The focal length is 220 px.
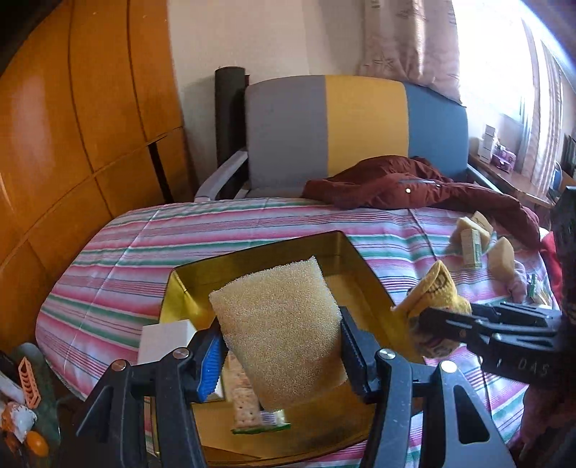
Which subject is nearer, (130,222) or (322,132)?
(130,222)

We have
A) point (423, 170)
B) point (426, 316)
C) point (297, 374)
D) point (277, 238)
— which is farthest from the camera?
point (423, 170)

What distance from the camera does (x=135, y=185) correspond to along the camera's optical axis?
0.828 meters

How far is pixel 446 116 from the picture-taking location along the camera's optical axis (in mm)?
681

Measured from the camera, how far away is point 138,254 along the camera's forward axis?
0.423m

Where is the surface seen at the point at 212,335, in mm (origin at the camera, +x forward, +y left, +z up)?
(89, 31, -37)

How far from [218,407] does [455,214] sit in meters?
0.626

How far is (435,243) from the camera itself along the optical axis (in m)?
0.360

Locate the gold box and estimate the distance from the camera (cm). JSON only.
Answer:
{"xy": [364, 274], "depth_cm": 28.0}

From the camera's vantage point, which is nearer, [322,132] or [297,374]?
[297,374]

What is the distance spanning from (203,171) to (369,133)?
1.036 meters

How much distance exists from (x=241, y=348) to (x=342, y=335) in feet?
0.155

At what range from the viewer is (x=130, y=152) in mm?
756

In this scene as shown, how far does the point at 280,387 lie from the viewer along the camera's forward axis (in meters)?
0.086

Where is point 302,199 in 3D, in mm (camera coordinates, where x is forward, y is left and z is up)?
(511, -47, 121)

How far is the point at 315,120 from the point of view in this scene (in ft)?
2.728

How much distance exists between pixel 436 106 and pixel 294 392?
1.182 metres

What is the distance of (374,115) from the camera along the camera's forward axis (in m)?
0.767

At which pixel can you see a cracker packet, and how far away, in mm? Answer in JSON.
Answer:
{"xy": [248, 410], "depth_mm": 176}
